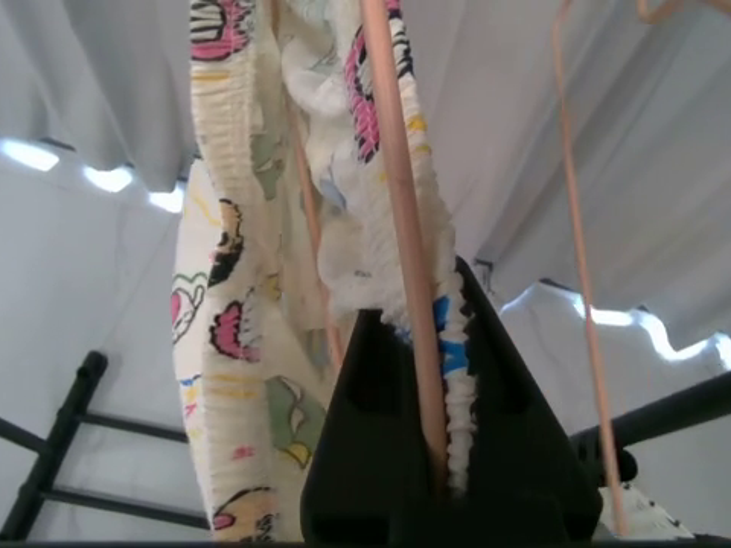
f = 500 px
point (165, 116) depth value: 116.3 centimetres
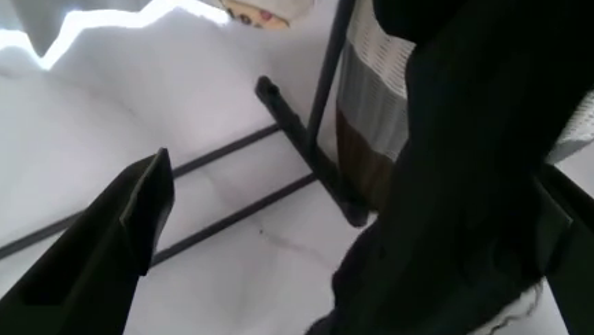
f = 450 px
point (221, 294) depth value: 80.0 centimetres
